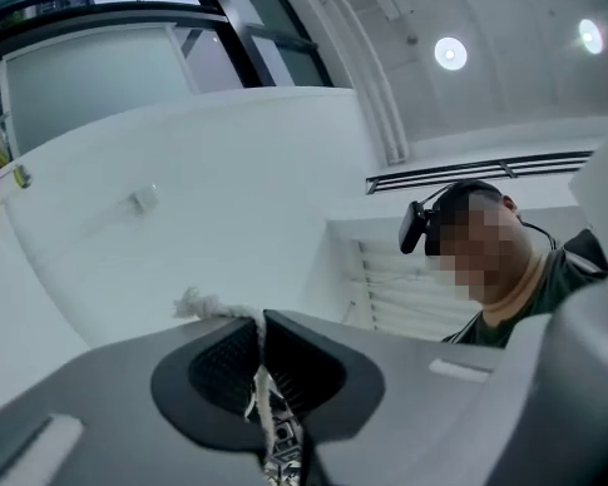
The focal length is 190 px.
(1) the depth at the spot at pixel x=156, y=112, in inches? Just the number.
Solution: 20.7
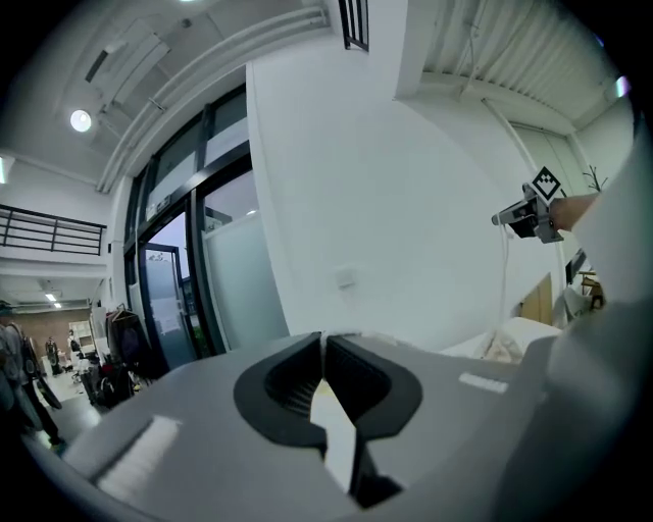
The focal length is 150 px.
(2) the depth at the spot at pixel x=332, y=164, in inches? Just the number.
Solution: 33.6
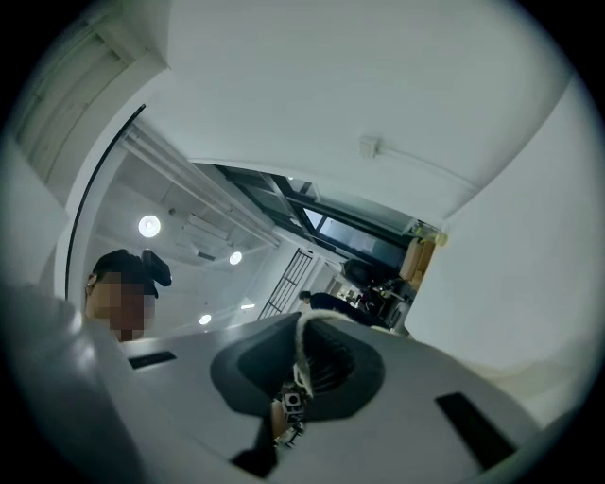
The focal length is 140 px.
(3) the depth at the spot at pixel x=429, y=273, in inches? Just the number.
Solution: 22.8
